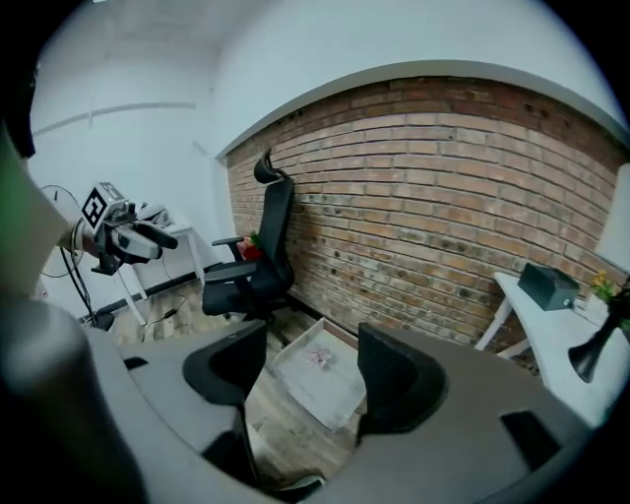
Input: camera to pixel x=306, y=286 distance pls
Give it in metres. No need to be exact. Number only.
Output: 1.11
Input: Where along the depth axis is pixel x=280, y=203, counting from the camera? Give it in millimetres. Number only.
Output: 776
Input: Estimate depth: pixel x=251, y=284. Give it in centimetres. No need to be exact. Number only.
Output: 82
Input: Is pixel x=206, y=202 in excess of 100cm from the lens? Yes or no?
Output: yes
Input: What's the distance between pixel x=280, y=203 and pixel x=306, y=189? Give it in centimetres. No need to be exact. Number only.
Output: 19
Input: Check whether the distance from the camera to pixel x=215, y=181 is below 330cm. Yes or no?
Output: yes
